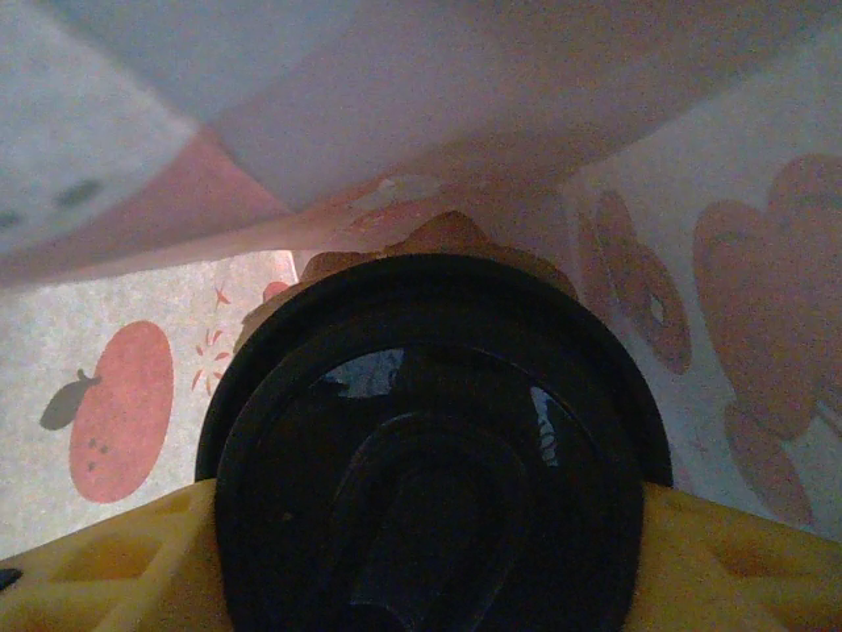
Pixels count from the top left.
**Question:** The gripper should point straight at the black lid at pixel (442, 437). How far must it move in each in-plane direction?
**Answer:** Right 2 mm and up 23 mm.

